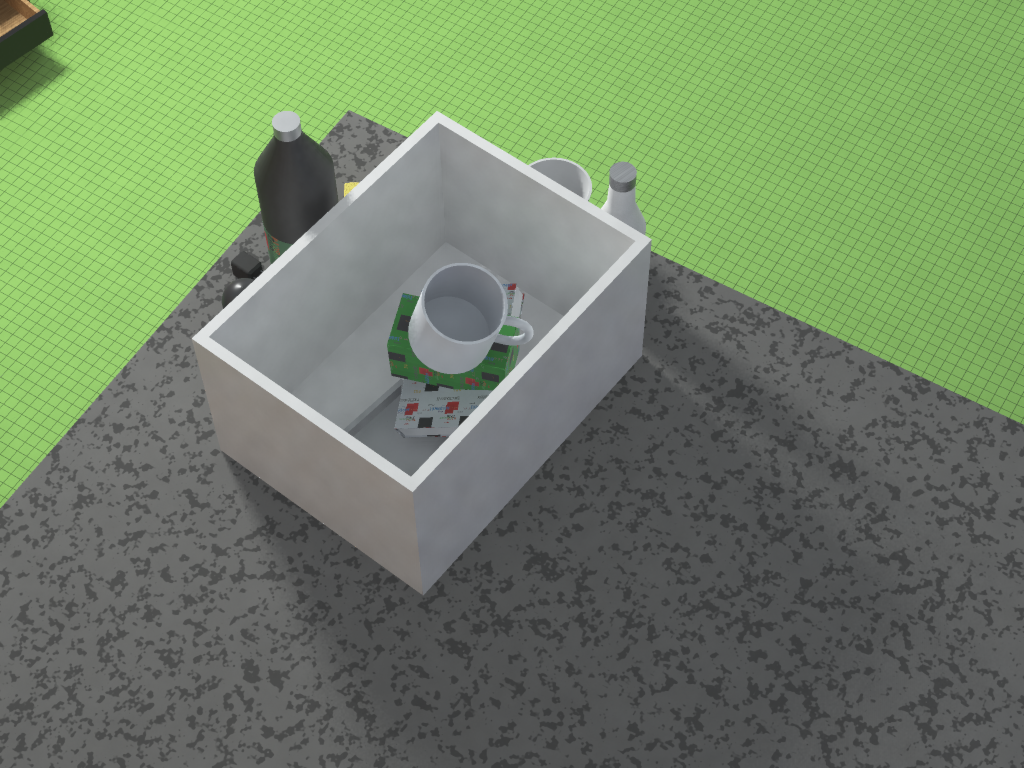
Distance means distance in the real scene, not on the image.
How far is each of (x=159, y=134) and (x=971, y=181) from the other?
1.54m

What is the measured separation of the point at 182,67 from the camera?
3676mm

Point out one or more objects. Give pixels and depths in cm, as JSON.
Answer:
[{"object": "plug", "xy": [246, 266], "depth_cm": 224.2}]

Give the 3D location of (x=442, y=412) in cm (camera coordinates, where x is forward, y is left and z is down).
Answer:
(209.4, 7.8, 3.2)

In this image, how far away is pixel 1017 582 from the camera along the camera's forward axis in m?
2.03

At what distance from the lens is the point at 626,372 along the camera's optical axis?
2.19 m

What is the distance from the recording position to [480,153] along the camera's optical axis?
6.884 ft

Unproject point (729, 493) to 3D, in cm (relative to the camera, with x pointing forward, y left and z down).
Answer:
(209.4, -24.3, 12.2)

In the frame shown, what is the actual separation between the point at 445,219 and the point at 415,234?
5.7 cm

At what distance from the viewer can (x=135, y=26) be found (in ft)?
12.27

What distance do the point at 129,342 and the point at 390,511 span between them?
1.51m

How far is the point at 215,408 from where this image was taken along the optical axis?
6.717ft

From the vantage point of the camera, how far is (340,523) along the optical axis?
2.04m

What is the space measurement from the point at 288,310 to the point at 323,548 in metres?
0.26

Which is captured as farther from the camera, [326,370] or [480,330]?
[326,370]

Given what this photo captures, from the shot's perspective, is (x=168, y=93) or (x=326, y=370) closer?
(x=326, y=370)

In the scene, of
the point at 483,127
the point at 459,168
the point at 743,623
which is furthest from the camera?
the point at 483,127

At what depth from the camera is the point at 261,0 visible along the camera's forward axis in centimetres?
377.6
